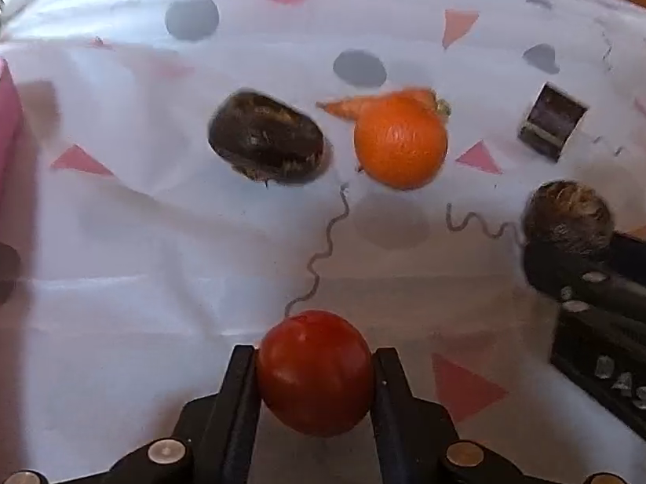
Question: Depth from the camera, the orange seen at (401,137) as reference: is the red tomato seen at (314,364) closer or farther?
Answer: closer

Question: is a 6 cm opening between the fingers wide enough for the red tomato seen at (314,364)? Yes or no?
Answer: yes

Question: Is the orange seen at (401,137) over 1.9 cm wide? Yes or no?
Answer: yes

Question: To be placed on the orange seen at (401,137), does the red tomato seen at (314,364) have to go down or up in the frame?
Answer: up

